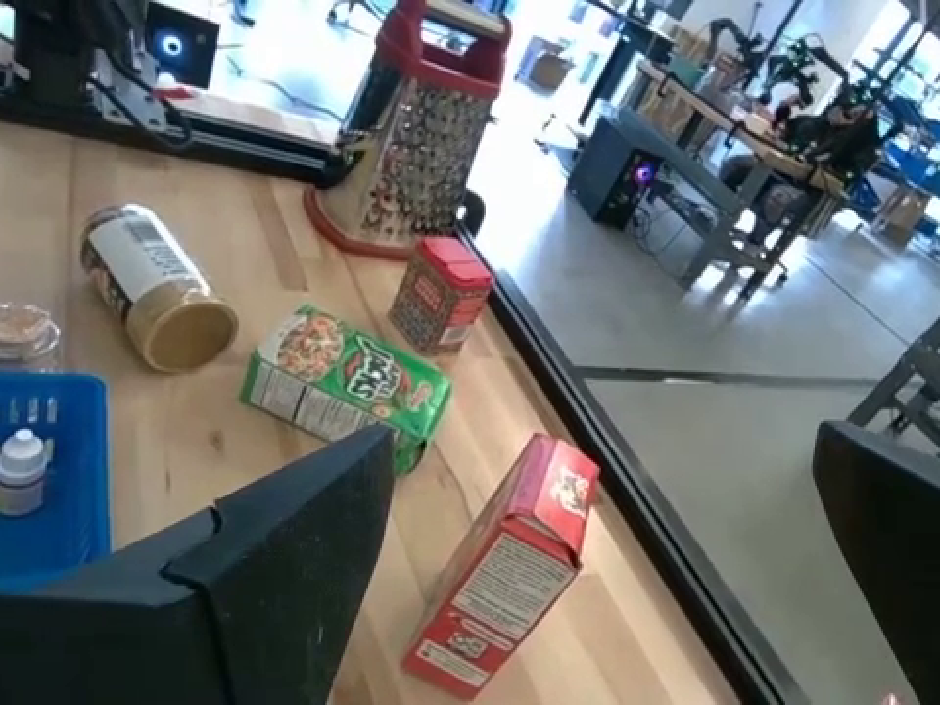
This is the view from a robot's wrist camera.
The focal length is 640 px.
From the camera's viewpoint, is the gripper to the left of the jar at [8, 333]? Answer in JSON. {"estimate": false}
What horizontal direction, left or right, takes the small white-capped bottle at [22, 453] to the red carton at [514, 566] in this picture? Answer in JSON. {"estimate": "right"}
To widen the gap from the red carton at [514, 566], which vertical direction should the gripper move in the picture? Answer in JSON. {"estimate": "up"}
